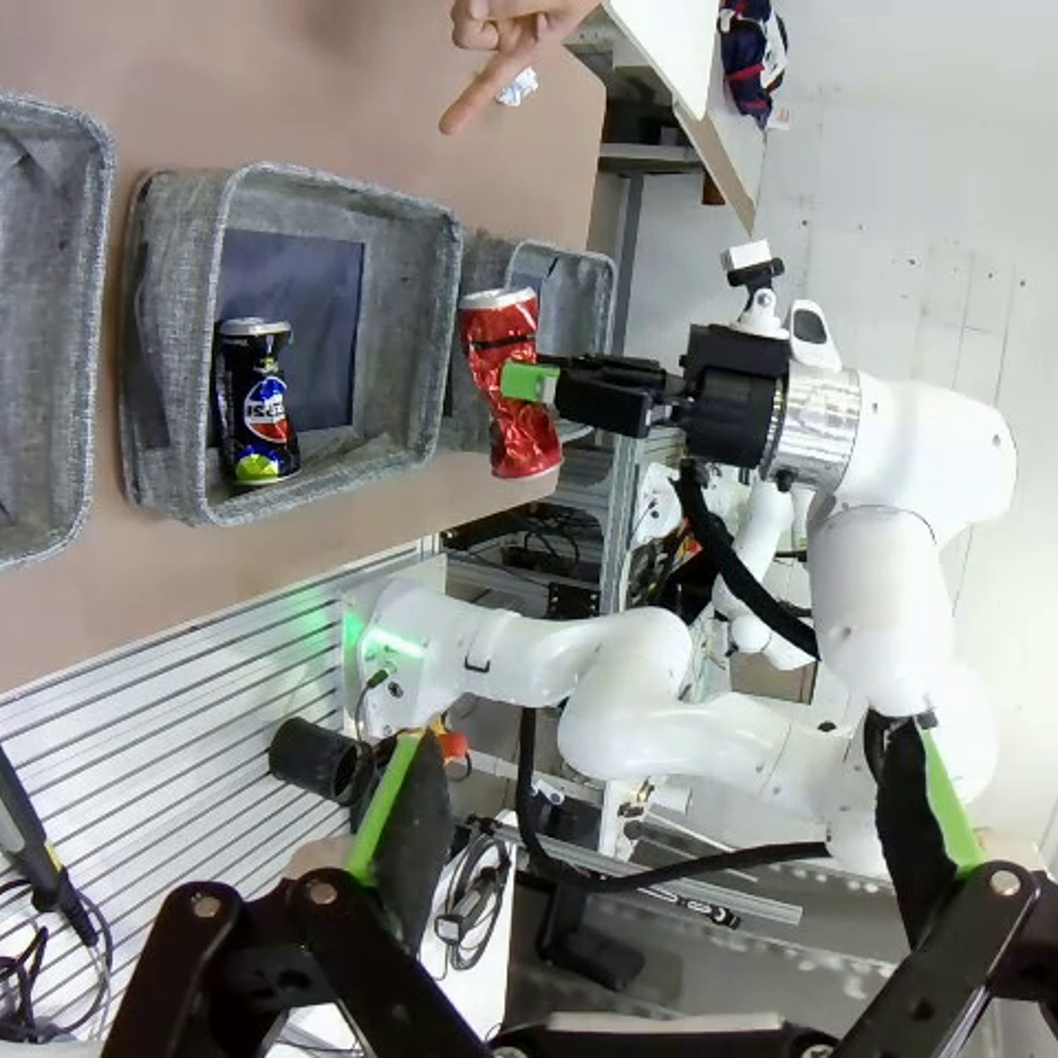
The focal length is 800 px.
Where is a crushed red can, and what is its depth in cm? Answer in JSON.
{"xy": [497, 320], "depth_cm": 49.1}
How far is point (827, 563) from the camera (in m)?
0.537
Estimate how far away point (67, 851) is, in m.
0.567
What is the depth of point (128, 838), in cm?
64.1
